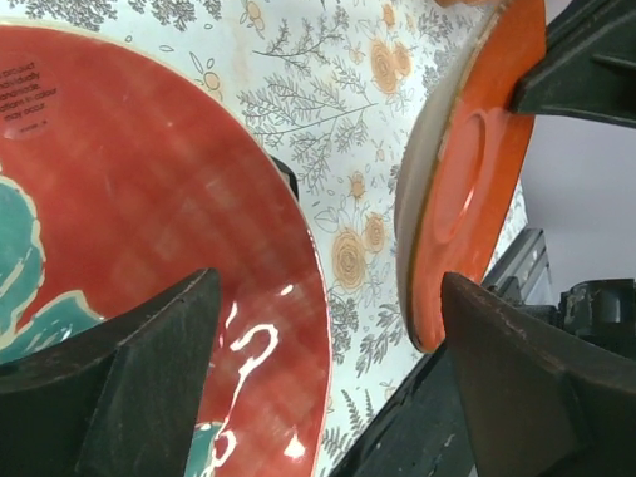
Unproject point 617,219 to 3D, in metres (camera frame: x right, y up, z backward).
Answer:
(0.446, 0.029, -0.711)

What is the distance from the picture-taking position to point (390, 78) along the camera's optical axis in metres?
0.41

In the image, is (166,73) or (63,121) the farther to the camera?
(166,73)

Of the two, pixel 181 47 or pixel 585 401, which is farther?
pixel 181 47

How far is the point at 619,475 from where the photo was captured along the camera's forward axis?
0.191ft

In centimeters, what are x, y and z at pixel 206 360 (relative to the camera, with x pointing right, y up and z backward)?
(-2.9, -3.2, -13.2)

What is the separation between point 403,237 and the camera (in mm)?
117

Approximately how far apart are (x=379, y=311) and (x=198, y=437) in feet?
0.61

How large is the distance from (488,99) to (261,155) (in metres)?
0.10

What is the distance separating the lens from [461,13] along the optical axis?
0.58 metres

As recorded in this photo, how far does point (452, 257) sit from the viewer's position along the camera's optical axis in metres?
0.17

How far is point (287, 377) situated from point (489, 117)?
0.463 ft

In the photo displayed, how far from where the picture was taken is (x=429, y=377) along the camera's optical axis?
0.41 m

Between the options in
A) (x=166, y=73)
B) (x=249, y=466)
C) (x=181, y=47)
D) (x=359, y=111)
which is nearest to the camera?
(x=166, y=73)

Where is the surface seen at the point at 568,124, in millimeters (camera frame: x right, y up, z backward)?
(367, 166, -698)

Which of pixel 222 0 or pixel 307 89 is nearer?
pixel 222 0

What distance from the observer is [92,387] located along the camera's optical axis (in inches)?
2.82

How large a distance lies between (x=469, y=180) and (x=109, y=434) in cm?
13.6

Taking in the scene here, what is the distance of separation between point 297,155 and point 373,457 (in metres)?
0.21

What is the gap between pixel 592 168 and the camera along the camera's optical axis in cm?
70.4

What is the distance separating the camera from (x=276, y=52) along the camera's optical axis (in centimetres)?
28.9

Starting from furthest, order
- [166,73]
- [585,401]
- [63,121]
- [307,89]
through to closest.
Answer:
[307,89] > [166,73] > [63,121] > [585,401]

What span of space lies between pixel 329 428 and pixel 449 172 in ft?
0.67
